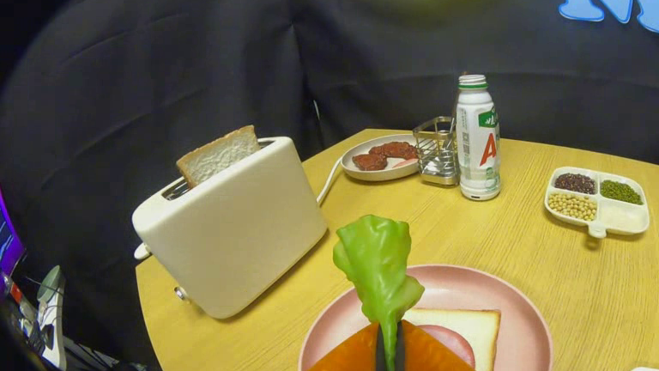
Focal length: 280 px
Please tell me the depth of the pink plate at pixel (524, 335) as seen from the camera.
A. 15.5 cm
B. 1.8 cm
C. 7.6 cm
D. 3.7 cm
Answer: A
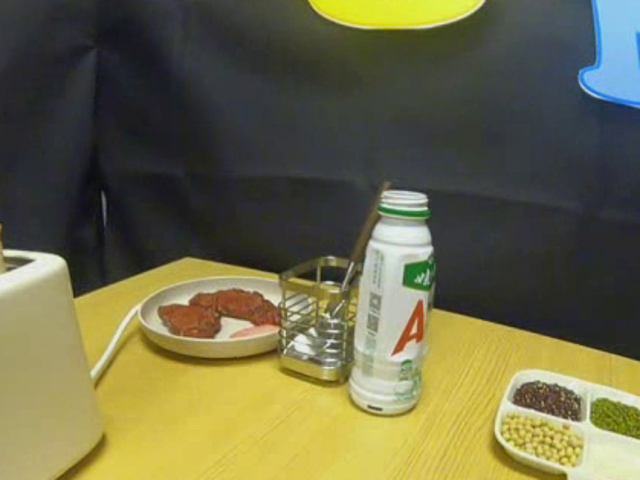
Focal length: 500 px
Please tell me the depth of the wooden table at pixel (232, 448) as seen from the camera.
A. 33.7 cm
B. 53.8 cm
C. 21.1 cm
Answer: A
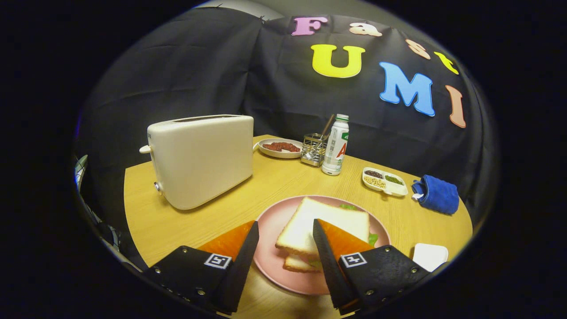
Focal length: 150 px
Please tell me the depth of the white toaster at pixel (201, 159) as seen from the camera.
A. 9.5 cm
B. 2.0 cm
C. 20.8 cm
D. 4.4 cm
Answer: C
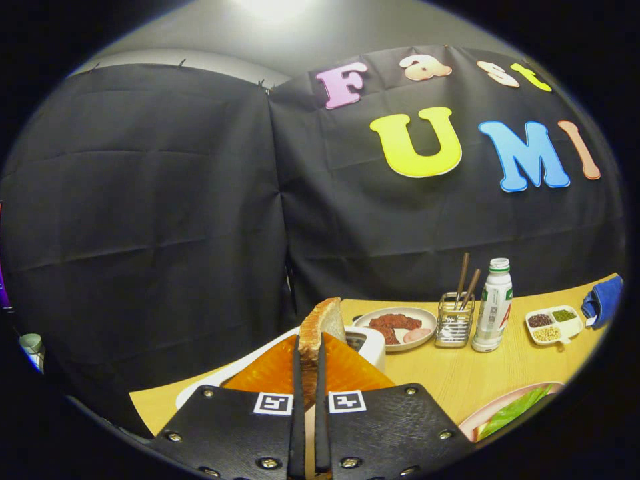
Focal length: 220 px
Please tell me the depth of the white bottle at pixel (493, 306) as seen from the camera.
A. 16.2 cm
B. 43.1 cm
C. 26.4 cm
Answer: C
